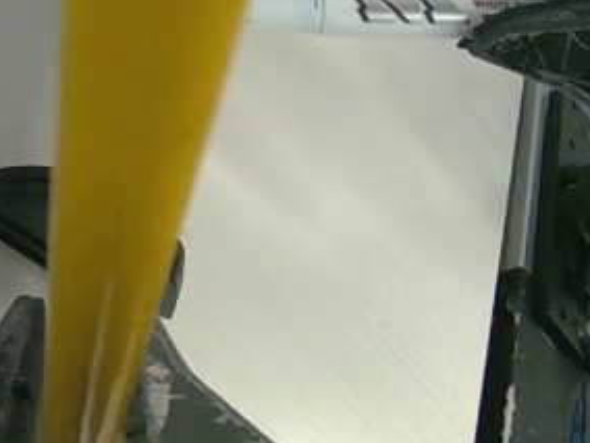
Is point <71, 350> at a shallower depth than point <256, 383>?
yep
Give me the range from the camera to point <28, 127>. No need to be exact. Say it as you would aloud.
eleven inches
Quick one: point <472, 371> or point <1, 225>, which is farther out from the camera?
point <472, 371>
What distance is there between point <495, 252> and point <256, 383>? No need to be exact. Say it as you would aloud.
nine inches
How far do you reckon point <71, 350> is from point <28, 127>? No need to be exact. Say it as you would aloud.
eight inches
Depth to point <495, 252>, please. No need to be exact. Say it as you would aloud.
twenty inches
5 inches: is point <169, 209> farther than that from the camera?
nope
